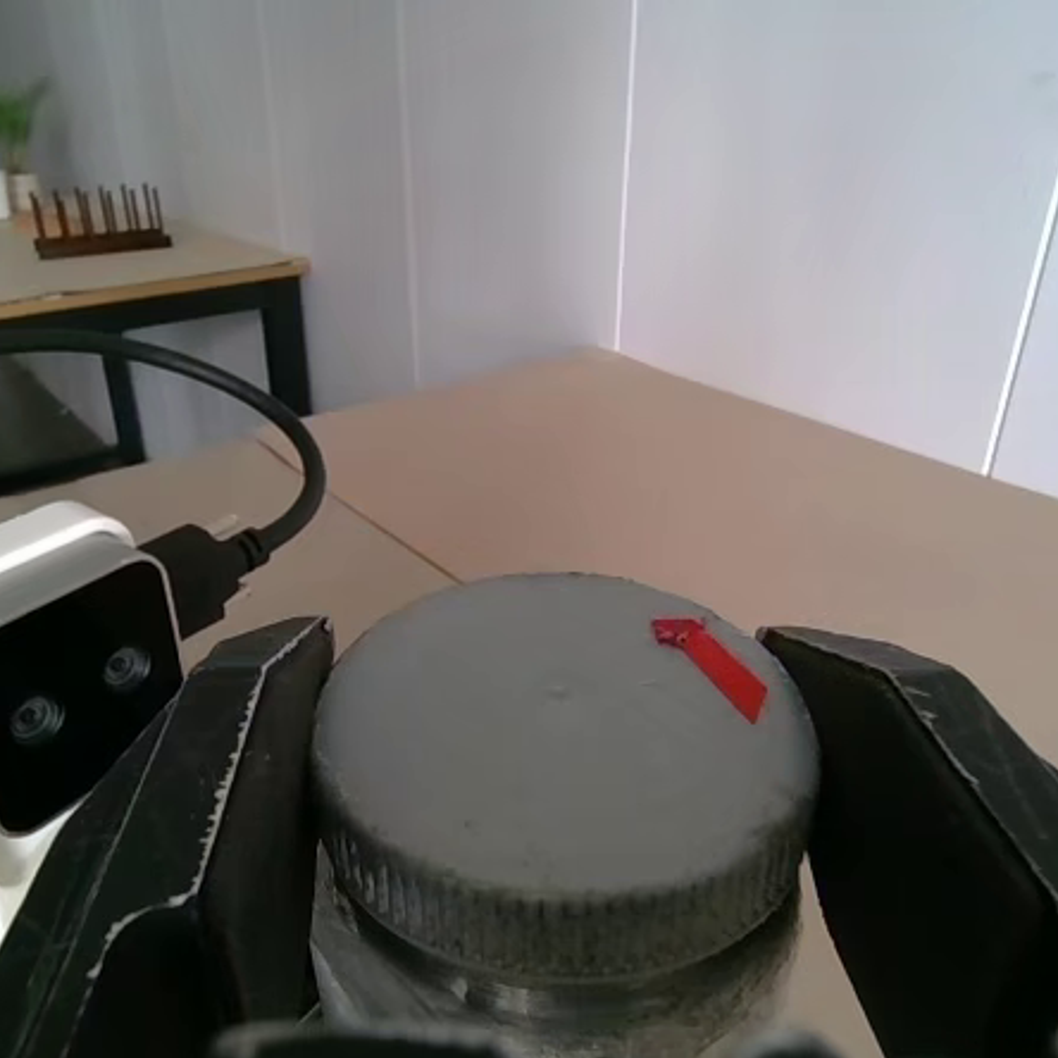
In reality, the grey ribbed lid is 42 millimetres wide.
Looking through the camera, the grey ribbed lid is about 74 millimetres away.
